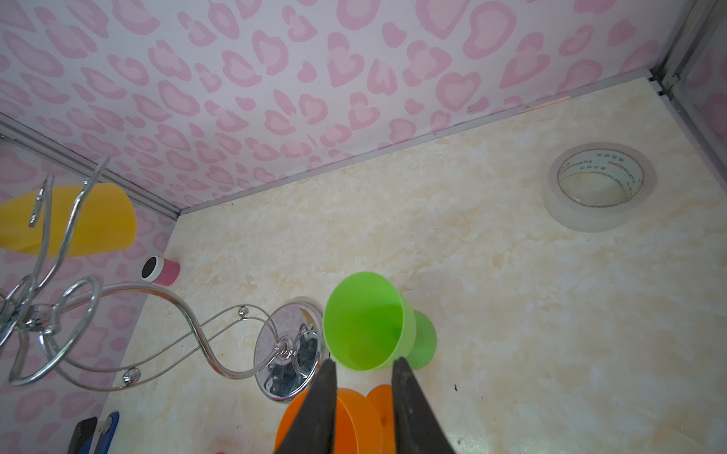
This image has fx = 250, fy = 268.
Operator: Euclidean distance, fingertips → the tape roll seen at <599, 184> (mm)? No need to be exact.
Robot: 422 mm.
